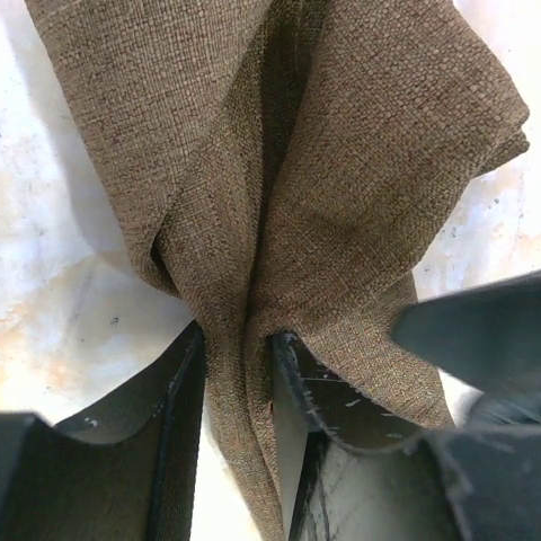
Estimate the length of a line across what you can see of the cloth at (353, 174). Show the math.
Actual size ≈ 10.3 cm
Opposite edges: (141, 275), (519, 96)
Size in the image = √((519 - 141)² + (275 - 96)²) = 418 px
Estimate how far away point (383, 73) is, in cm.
11.5
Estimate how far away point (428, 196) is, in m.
0.121
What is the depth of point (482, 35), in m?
0.180
